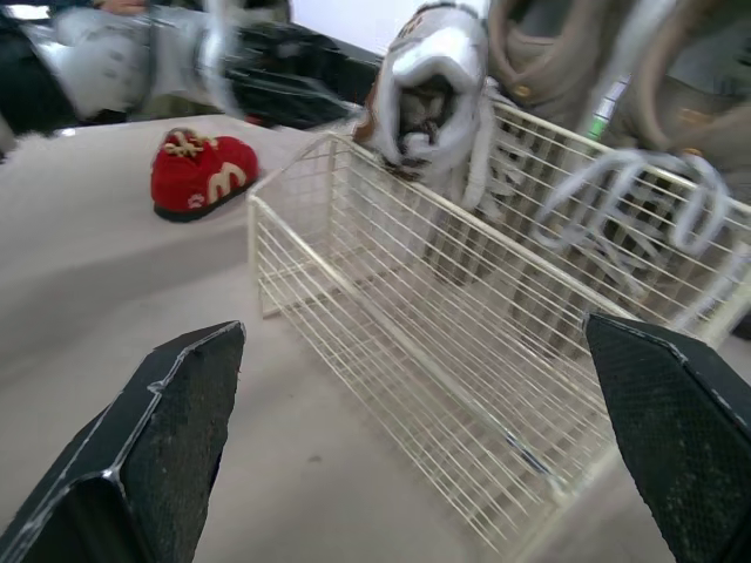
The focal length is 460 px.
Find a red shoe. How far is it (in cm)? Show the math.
Pixel: (200, 173)
Opposite edges: (151, 174), (258, 174)
Size in the image = 258 - 151 = 107 px
Actual size: about 10.8 cm
Distance = focal length * actual size / size in the image = 460 * 10.8 / 107 = 46.4 cm
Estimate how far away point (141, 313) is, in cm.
32.9
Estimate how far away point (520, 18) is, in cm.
26.4
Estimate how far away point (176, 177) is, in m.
0.42
